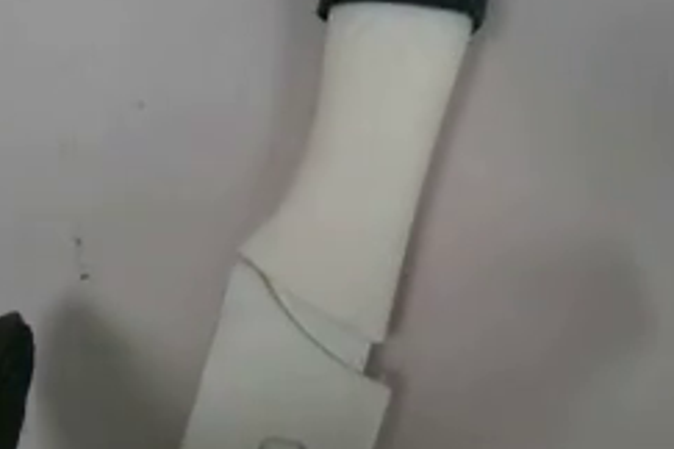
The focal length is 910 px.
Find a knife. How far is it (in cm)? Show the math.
Position in the image: (289, 403)
Endpoints: (217, 329), (366, 371)
Size in pixels = √((366 - 217)² + (371 - 329)²) = 155 px
Real size ≈ 2.2 cm
Distance from the camera = focal length × real size / size in pixels = 910 × 2.2 / 155 = 12.9 cm
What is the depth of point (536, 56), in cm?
13.2
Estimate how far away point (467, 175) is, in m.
0.134
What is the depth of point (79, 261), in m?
0.135
